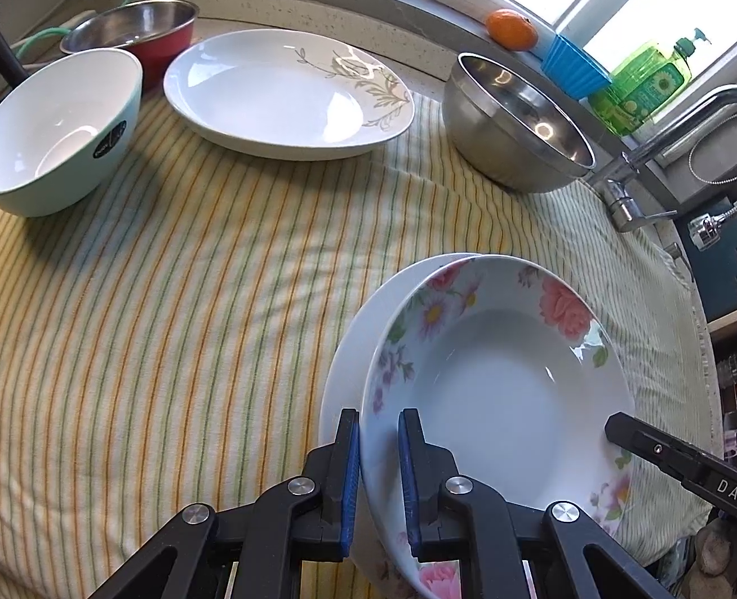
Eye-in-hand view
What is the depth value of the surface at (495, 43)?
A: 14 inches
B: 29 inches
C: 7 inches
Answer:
A
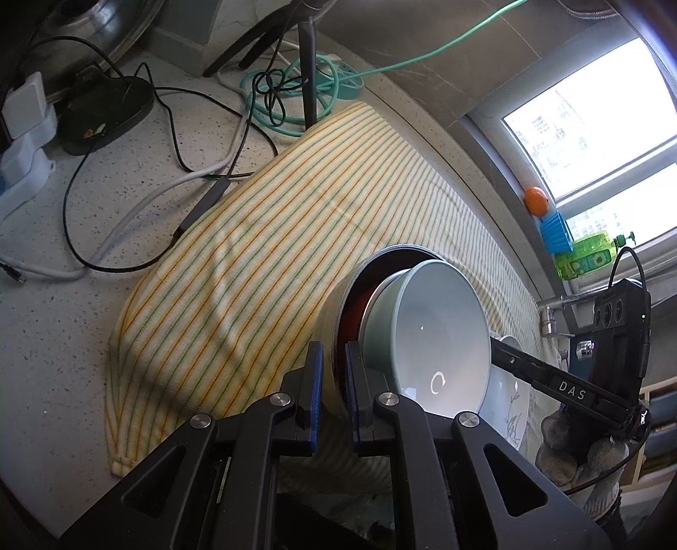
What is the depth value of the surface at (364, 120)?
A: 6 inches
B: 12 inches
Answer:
B
